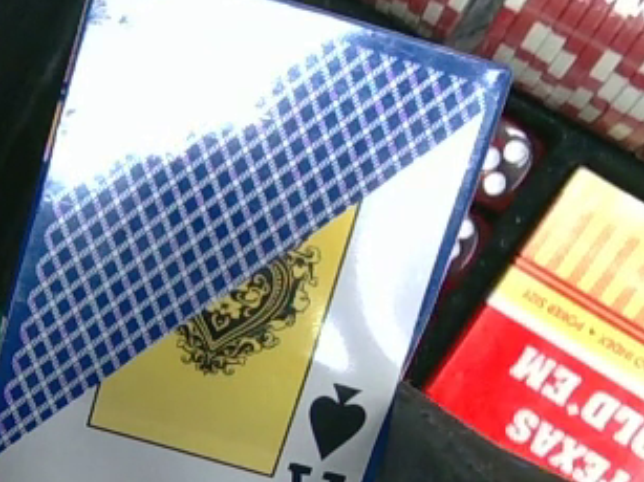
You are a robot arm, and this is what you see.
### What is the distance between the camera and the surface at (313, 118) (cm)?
12.5cm.

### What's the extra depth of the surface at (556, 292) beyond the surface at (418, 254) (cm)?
5.0cm.

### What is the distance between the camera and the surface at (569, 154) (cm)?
18.2cm.

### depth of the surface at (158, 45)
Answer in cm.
12.1cm.

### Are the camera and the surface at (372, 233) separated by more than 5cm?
Yes.

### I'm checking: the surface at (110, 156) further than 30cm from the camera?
No.

